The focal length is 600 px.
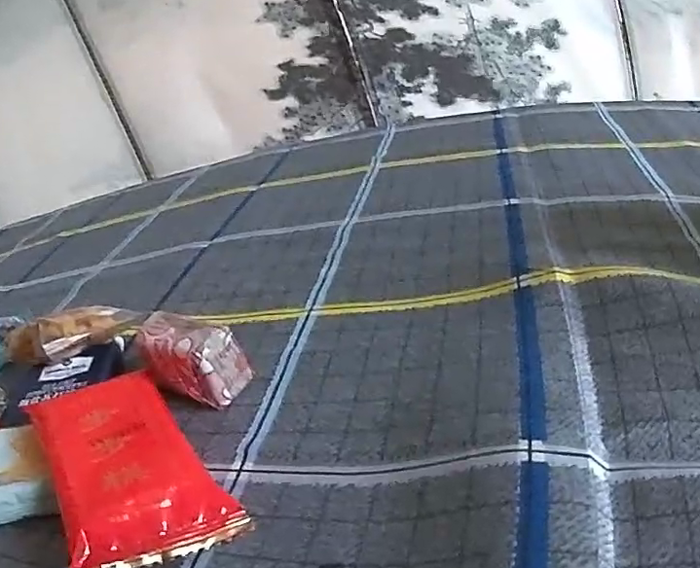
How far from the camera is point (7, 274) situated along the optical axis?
0.52m

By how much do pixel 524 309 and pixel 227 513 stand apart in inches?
6.08

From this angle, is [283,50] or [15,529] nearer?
[15,529]

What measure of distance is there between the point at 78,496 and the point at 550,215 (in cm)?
28.9

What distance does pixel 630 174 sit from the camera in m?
0.37

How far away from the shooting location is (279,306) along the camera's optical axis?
312mm

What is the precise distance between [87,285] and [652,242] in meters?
0.38

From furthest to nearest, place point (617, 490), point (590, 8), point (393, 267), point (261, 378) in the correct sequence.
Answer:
point (590, 8)
point (393, 267)
point (261, 378)
point (617, 490)

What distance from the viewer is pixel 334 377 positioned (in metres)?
0.25

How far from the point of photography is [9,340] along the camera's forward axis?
30.4 centimetres

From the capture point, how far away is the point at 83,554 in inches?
6.36

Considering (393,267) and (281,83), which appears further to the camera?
(281,83)

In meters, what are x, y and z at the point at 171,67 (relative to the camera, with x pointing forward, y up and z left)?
(1.074, 0.431, 0.314)

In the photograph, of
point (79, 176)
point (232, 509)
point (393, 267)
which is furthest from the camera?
point (79, 176)

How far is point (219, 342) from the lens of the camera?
0.24m

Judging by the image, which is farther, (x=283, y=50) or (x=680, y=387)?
(x=283, y=50)

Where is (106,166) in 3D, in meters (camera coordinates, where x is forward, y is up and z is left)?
(1.203, 0.270, 0.505)

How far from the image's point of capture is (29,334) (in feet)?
0.96

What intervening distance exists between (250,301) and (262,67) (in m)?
0.83

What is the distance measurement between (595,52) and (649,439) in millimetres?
983

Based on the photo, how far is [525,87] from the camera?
1.00m

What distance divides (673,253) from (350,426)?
0.19 m

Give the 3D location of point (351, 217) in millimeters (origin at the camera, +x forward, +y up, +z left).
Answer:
(402, 45, -2)
